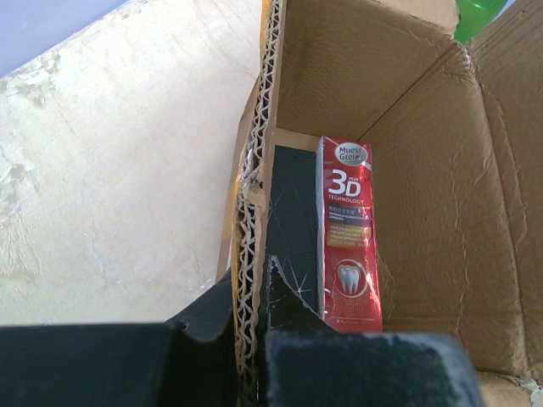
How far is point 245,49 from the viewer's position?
0.438 meters

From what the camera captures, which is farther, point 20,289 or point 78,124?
point 78,124

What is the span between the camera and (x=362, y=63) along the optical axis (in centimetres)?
28.2

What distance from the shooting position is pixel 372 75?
29.2cm

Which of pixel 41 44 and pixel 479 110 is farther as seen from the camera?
pixel 41 44

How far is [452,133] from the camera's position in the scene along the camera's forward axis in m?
0.256

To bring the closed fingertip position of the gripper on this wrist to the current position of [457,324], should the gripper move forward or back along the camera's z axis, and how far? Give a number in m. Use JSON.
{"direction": "forward", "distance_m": 0.081}

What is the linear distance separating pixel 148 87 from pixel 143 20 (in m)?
0.107

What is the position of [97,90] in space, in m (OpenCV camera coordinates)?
(-0.210, -0.136, 0.383)

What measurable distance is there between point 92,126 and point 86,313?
20.1 centimetres

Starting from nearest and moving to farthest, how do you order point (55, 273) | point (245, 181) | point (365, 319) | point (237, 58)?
point (245, 181), point (365, 319), point (55, 273), point (237, 58)

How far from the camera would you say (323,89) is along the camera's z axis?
31.4 cm

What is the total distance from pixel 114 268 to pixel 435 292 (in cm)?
28.8

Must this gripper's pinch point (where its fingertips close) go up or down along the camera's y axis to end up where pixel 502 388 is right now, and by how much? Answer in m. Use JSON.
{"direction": "down", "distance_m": 0.081}

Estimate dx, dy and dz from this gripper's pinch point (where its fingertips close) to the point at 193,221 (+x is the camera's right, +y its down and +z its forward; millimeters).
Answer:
(-80, -8, 201)

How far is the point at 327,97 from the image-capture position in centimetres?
32.4

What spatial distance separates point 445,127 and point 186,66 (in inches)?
12.30

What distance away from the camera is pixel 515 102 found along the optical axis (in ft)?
0.703

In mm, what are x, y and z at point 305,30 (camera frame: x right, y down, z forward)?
(22, -139, 259)

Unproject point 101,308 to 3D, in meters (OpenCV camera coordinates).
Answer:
(-0.165, 0.096, 0.307)

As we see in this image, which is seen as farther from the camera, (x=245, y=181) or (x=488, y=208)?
(x=488, y=208)

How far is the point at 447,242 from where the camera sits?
249 mm

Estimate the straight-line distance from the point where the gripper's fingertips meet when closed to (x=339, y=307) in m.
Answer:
0.167

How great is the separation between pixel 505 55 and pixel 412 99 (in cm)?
8.1

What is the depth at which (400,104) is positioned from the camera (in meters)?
0.311

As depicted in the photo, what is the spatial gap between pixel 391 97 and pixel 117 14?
1.199 feet

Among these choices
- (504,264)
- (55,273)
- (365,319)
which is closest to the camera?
(504,264)
